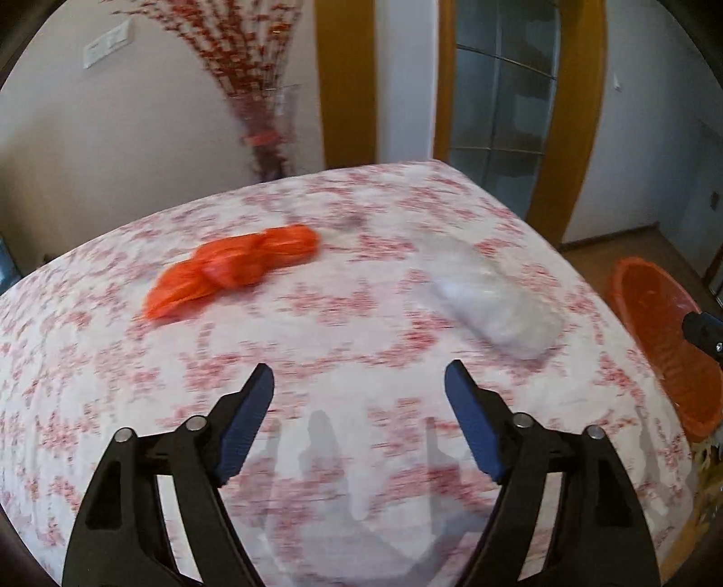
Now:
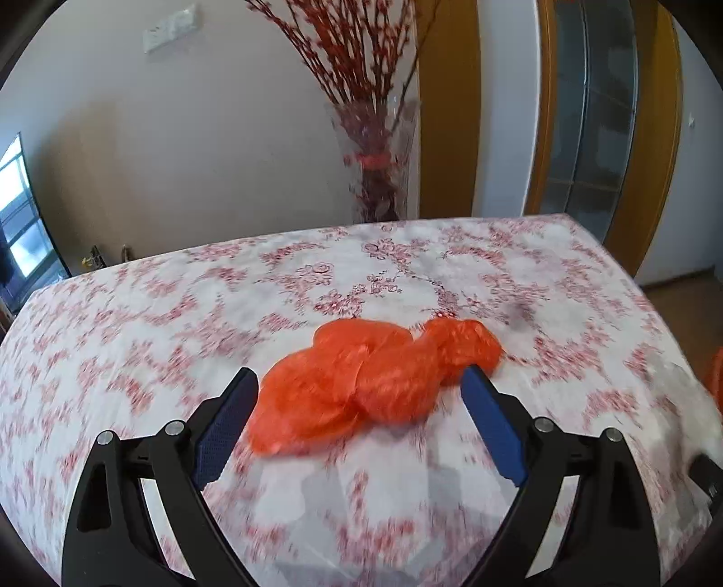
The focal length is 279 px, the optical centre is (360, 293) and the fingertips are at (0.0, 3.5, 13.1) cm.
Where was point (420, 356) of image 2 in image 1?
[255, 248]
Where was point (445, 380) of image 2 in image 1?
[272, 263]
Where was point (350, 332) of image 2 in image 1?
[217, 245]
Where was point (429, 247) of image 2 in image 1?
[291, 192]
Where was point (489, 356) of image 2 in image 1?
[308, 246]
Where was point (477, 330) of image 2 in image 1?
[301, 230]
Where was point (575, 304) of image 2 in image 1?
[413, 213]
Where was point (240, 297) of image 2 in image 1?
[154, 244]
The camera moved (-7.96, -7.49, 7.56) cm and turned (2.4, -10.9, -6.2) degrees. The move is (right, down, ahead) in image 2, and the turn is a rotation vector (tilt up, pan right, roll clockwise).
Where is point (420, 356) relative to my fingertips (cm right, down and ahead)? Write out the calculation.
Same point in image 1: (255, 248)
Lens distortion: too large to triangulate
Depth: about 14.4 cm
Right of the camera: about 3.2 cm
Down from the camera: about 3.4 cm
Offset = (right, down, depth) - fingertips = (3.2, 3.4, 14.4) - (0.0, 3.5, 13.1) = (3.2, -0.1, 1.3) cm
Would the fingertips close on that exact spot? maybe
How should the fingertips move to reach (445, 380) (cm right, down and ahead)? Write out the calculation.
Same point in image 1: (272, 263)
Lens distortion: too large to triangulate
Depth: about 15.9 cm
Right of the camera: about 5.2 cm
Down from the camera: about 5.3 cm
Offset = (right, down, depth) - fingertips = (5.2, 5.3, 15.9) - (0.0, 3.5, 13.1) = (5.2, 1.8, 2.8) cm
Would the fingertips close on that exact spot? no
